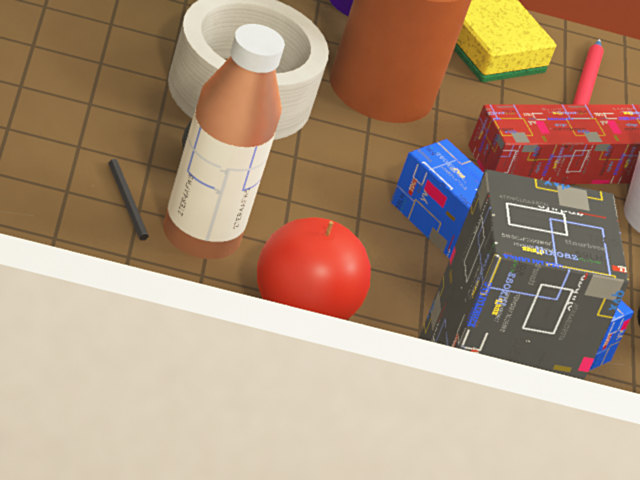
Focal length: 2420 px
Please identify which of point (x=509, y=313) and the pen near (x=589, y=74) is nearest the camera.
point (x=509, y=313)
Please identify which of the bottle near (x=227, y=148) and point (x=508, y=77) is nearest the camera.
bottle near (x=227, y=148)
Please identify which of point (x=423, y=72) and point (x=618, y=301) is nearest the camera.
point (x=618, y=301)
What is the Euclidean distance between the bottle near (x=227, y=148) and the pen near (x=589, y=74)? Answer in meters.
0.40
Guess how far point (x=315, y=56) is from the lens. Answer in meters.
1.62
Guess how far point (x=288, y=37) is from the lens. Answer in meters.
1.65
